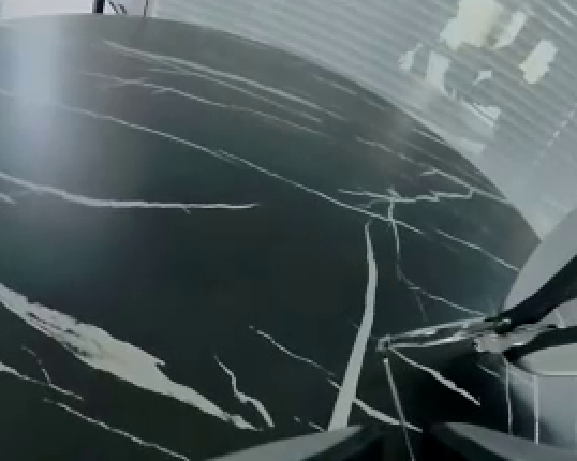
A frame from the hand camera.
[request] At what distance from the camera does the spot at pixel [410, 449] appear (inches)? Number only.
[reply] 4.3
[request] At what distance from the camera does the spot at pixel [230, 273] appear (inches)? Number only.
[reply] 6.4
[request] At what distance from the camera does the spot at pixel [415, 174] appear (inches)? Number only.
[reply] 12.9
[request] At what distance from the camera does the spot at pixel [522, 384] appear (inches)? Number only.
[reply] 5.5
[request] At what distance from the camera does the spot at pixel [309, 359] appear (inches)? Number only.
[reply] 5.3
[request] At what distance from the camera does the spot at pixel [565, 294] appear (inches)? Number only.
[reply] 4.1
